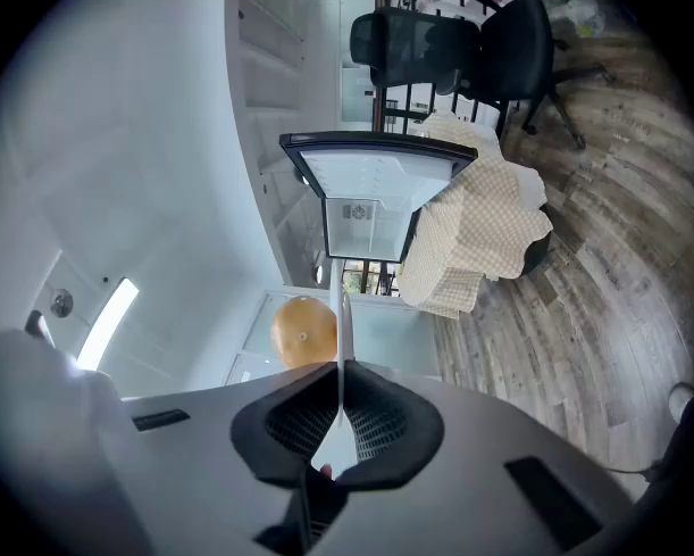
Estimate the distance from the camera to the spot at pixel (340, 190). Use m. Use a full sentence. Answer: In camera coordinates, the spot at pixel (340, 190) has a depth of 0.63 m.
I want to know how far the spot at pixel (356, 312) is from the camera. Use m. Use a full sentence. Answer: Measured from the camera, the spot at pixel (356, 312) is 2.27 m away.
I'd like to know how much farther the spot at pixel (195, 299) is than the spot at pixel (415, 155) from where the camera is. Use m. Use a full sentence. Answer: The depth of the spot at pixel (195, 299) exceeds that of the spot at pixel (415, 155) by 1.90 m.
At what distance from the camera does the spot at pixel (242, 227) appear? Use m. Use a full sentence. Answer: The camera sees the spot at pixel (242, 227) at a depth of 1.87 m.
Along the viewing direction, how far away is the spot at pixel (218, 381)? Use m. Use a full sentence. Answer: From the lens, the spot at pixel (218, 381) is about 1.58 m away.
how far away is the spot at pixel (442, 326) from the camera in this shot
Use m. Use a full sentence. Answer: The z-distance from the camera to the spot at pixel (442, 326) is 1.88 m.
